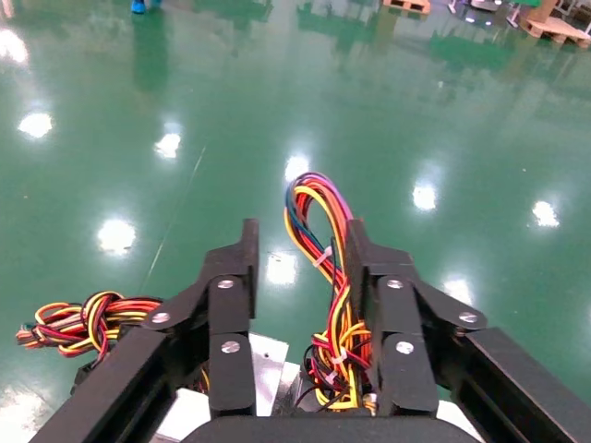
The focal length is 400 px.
Q1. Find the distance between the surface at (359, 149) and the camera. Give it in m.
A1. 2.37 meters, roughly.

Q2. Would you say the surface at (194, 265) lies more than 4 meters from where the camera is? (yes/no)
A2. No.

Q3. Which of these two is further from the camera: the surface at (484, 109), the surface at (471, 294)?
A3. The surface at (484, 109).

Q4. Between the surface at (480, 52) and the surface at (201, 67), what's closest to the camera?
A4. Pretty sure it's the surface at (201, 67).

Q5. Range to the surface at (281, 74)? Give it in m.
A5. Its depth is about 2.93 meters.

Q6. Measure how far the surface at (201, 67) and the surface at (194, 265) are from each other. Give it in m.
A6. Looks like 1.78 meters.

